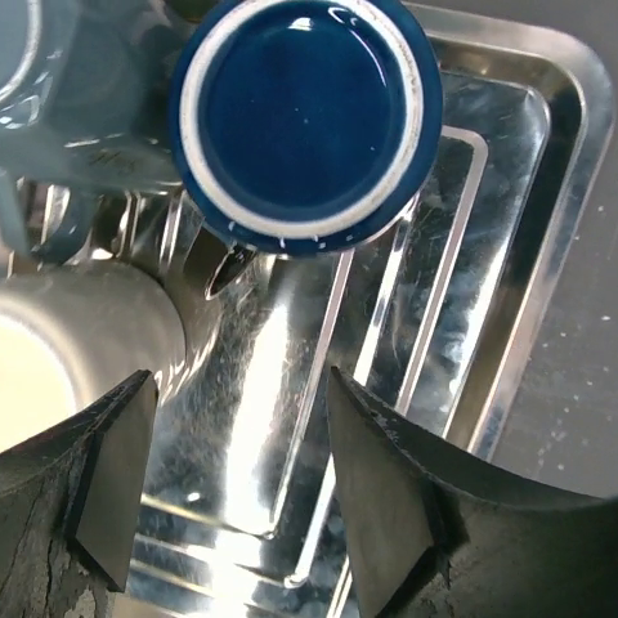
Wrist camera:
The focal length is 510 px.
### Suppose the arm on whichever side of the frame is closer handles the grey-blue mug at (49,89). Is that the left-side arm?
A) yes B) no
A) yes

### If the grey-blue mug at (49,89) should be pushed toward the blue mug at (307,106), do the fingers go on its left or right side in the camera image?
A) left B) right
A) left

